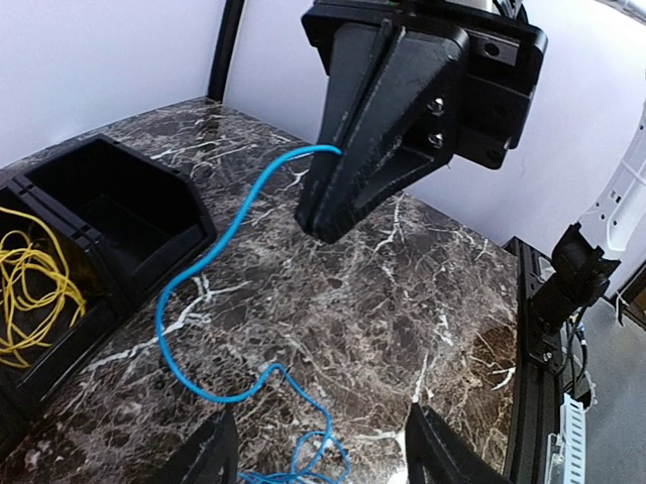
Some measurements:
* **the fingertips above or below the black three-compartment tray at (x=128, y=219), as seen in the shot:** below
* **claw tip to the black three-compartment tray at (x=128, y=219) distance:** 342 mm
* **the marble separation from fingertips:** 277 mm
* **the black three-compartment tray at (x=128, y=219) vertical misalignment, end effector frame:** down 30 mm
